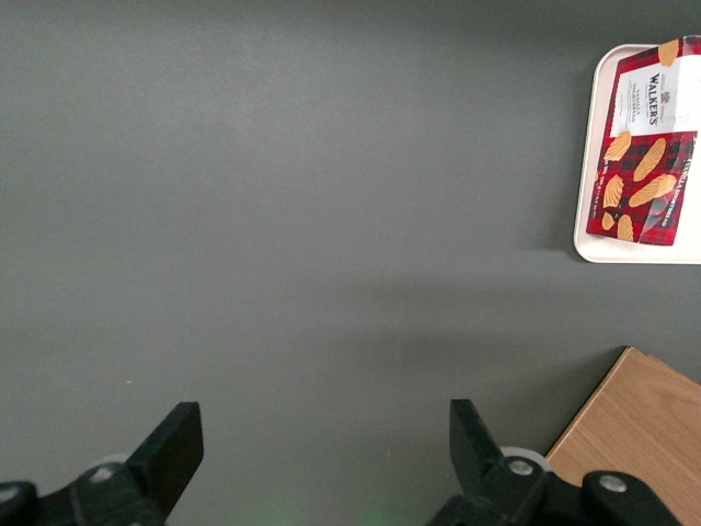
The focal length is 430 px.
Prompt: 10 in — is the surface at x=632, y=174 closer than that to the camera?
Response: nope

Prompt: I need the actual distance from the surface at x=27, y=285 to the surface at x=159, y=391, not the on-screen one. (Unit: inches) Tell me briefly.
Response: The estimated distance from the surface at x=159, y=391 to the surface at x=27, y=285 is 8.9 in.

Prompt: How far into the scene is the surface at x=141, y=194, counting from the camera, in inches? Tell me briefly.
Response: From the viewpoint of this photo, the surface at x=141, y=194 is 21.5 in away.

